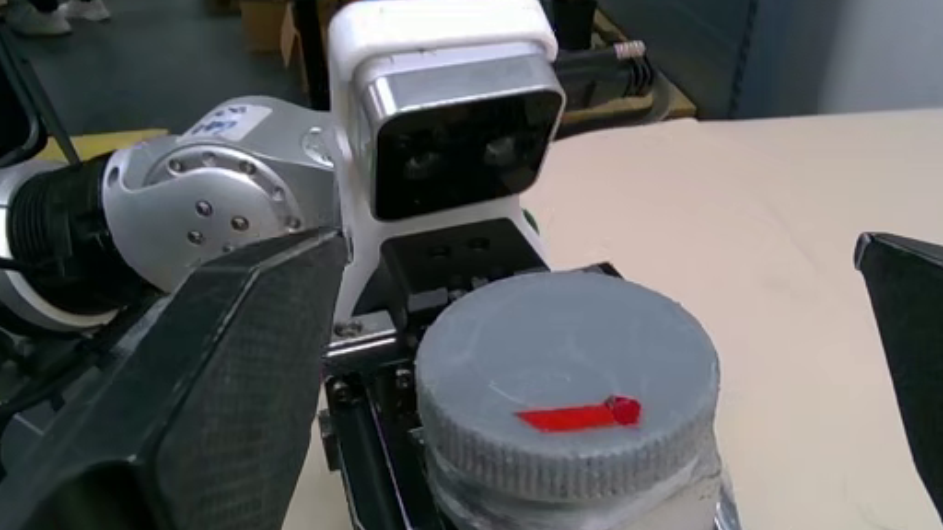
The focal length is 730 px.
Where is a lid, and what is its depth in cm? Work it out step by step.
Position in the image: (573, 339)
Endpoints: (419, 386), (717, 386)
Size in pixels = 717 − 419 = 298 px
Real size ≈ 3.9 cm
Depth = focal length × real size ÷ size in pixels = 730 × 3.9 ÷ 298 = 9.6 cm
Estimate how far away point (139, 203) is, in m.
0.234
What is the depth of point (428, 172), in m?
0.153
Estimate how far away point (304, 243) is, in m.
0.090
